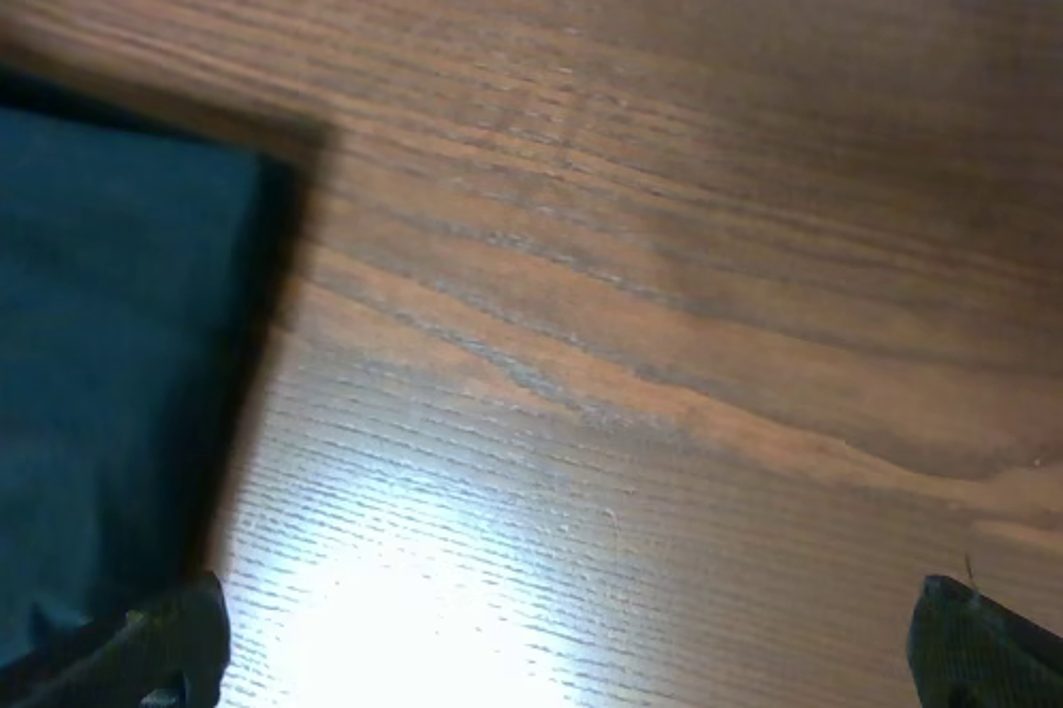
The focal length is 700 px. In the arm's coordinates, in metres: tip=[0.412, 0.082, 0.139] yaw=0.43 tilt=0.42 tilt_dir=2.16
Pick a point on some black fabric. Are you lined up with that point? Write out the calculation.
Black fabric: at (90, 227)
Going straight down, the gripper lands at: (597, 472)
Offset right in the picture ≈ -0.178 m
Offset up in the picture ≈ 0.085 m
Picture right, in the arm's axes = (cos(yaw), sin(yaw)) = (cos(0.43), sin(0.43)) = (0.909, 0.417)
Picture up, in the arm's axes = (-sin(yaw), cos(yaw)) = (-0.417, 0.909)
Move = offset right × picture right + offset up × picture up = -0.178 × (0.909, 0.417) + 0.085 × (-0.417, 0.909) = (-0.197, 0.003) m
Goal = tip + move = (0.412, 0.082) + (-0.197, 0.003) = (0.215, 0.085) m
Distance to move = √((-0.197)² + 0.003²) = 0.197 m
Lined up (within 0.02 m)? 0.197 ≥ 0.02, so no
